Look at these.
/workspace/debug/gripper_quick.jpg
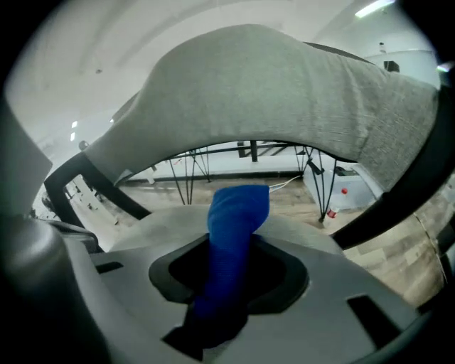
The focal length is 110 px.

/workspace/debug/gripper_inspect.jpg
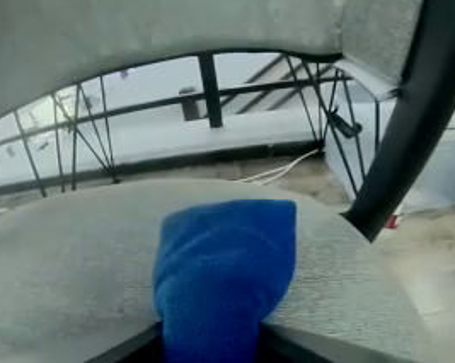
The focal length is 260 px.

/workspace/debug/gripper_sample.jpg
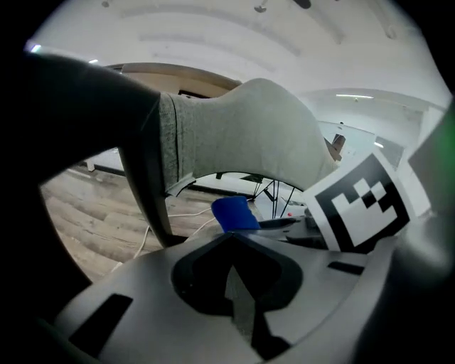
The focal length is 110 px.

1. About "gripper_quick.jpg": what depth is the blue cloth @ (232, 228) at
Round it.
Its depth is about 9 centimetres.
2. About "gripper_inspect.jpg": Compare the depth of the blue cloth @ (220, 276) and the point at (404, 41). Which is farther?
the point at (404, 41)
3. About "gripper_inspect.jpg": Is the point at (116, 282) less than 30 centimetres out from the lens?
yes
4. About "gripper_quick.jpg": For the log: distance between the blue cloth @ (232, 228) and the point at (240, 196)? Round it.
I get 3 centimetres.
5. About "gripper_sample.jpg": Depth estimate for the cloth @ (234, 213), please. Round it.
Around 16 centimetres.
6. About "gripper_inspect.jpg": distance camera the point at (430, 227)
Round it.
It's 67 centimetres away.
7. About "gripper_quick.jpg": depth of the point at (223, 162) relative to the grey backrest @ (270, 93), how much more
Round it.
101 centimetres farther.
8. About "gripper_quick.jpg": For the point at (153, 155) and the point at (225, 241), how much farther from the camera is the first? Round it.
It's 14 centimetres deeper.
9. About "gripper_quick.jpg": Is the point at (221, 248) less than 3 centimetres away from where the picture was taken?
no
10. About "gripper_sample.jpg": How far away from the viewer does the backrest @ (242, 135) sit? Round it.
22 centimetres from the camera.
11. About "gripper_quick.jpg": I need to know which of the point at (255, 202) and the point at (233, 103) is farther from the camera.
It would be the point at (233, 103).
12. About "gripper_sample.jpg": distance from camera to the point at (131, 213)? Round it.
Looks like 55 centimetres.
